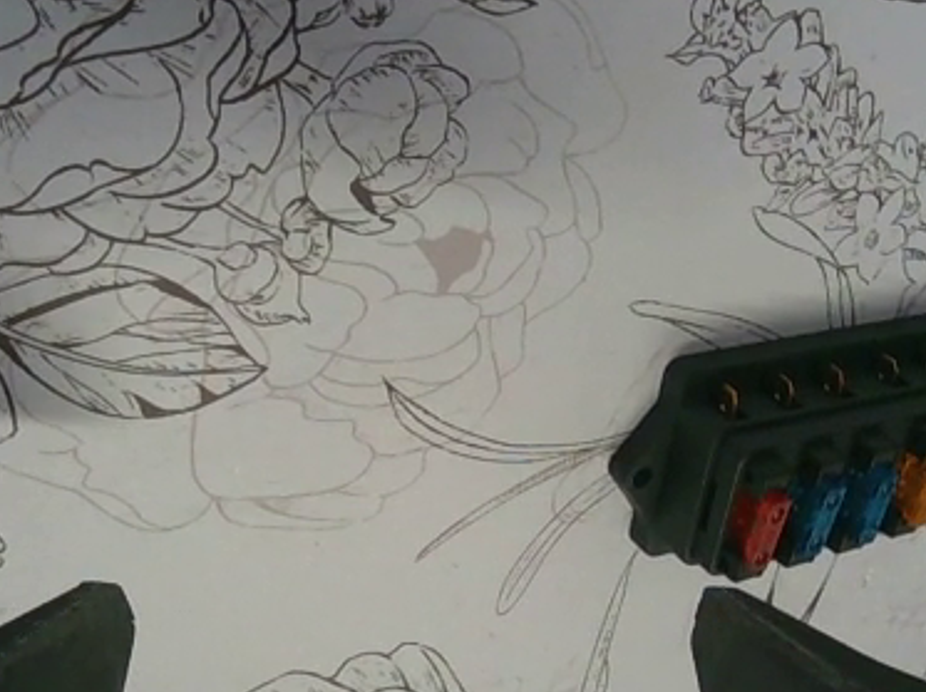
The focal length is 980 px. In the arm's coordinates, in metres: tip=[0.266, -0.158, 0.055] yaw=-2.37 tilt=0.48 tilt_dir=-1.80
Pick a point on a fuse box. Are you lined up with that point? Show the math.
Fuse box: pixel (798, 447)
Going straight down, the gripper lands at: (281, 439)
Offset right in the image ≈ 0.105 m
Offset up in the image ≈ -0.013 m
Image right, in the arm's axes = (cos(yaw), sin(yaw)) = (cos(-2.37), sin(-2.37)) = (-0.717, -0.697)
Image up, in the arm's axes = (-sin(yaw), cos(yaw)) = (0.697, -0.717)
Move = offset right × image right + offset up × image up = 0.105 × (-0.717, -0.697) + (-0.013) × (0.697, -0.717) = (-0.084, -0.064) m
Goal = tip + move = (0.266, -0.158) + (-0.084, -0.064) = (0.182, -0.222) m
Length of the move = √((-0.084)² + (-0.064)²) = 0.106 m
Lined up (within 0.02 m)? 0.106 ≥ 0.02, so no
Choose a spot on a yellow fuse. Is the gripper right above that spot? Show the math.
Yellow fuse: pixel (924, 477)
Going straight down, the gripper lands at: (281, 439)
Offset right in the image ≈ 0.140 m
Offset up in the image ≈ -0.026 m
Image right, in the arm's axes = (cos(yaw), sin(yaw)) = (cos(-2.37), sin(-2.37)) = (-0.717, -0.697)
Image up, in the arm's axes = (-sin(yaw), cos(yaw)) = (0.697, -0.717)
Move = offset right × image right + offset up × image up = 0.140 × (-0.717, -0.697) + (-0.026) × (0.697, -0.717) = (-0.119, -0.079) m
Goal = tip + move = (0.266, -0.158) + (-0.119, -0.079) = (0.147, -0.237) m
Length of the move = √((-0.119)² + (-0.079)²) = 0.143 m
Lined up (within 0.02 m)? 0.143 ≥ 0.02, so no
